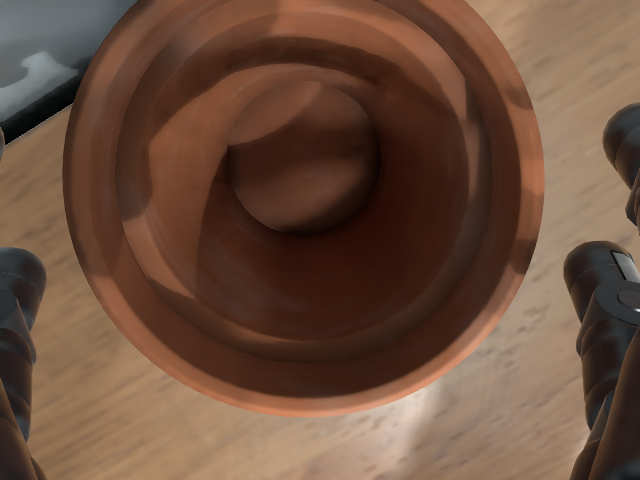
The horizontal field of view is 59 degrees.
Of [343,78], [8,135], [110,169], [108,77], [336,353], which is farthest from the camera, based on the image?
[8,135]

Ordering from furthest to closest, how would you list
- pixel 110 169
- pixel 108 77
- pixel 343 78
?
pixel 343 78 → pixel 110 169 → pixel 108 77

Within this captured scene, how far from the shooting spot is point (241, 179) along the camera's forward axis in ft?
0.82

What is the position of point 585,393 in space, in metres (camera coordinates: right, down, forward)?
(0.053, 0.031, 0.113)

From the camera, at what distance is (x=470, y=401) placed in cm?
28.6

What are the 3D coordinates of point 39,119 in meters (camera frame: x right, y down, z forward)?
(-0.151, -0.065, 0.304)

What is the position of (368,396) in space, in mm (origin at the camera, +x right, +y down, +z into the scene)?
(14, 44, 158)

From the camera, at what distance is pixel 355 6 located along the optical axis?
157 millimetres

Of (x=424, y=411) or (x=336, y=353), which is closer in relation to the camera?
(x=336, y=353)

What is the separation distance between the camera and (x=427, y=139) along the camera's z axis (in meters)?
0.20

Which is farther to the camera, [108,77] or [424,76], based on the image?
[424,76]

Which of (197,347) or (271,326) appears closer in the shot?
(197,347)

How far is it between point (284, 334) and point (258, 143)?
3.79 inches

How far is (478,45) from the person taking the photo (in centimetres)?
13.7

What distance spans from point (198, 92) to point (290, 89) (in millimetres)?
63

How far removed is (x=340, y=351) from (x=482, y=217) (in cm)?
6.1

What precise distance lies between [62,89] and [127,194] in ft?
0.45

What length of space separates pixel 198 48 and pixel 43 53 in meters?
0.09

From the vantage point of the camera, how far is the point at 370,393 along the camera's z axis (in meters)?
0.16

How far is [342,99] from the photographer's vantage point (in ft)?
0.79

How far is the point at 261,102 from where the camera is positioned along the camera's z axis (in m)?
0.24

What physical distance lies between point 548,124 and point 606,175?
0.04 metres

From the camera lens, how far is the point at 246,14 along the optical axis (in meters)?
0.16
